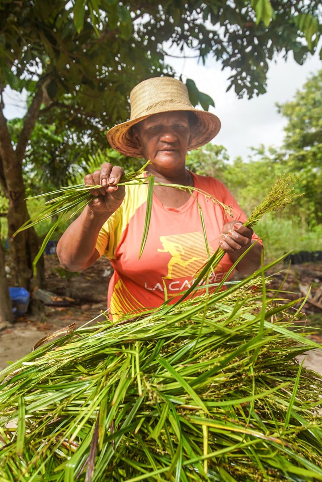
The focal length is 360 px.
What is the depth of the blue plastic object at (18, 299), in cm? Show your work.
Endpoints: (15, 287), (20, 316)
True span: about 41.3 cm
Apparent span = sqrt((20 - 15)^2 + (316 - 287)^2) = 29 px
Distance = focal length * true span / apparent span = 360 * 41.3 / 29 = 512.7 cm
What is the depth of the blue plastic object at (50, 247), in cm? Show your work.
Endpoints: (51, 240), (51, 255)
True span: about 36.4 cm
Apparent span = 255 - 240 = 15 px
Distance = focal length * true span / apparent span = 360 * 36.4 / 15 = 873.6 cm
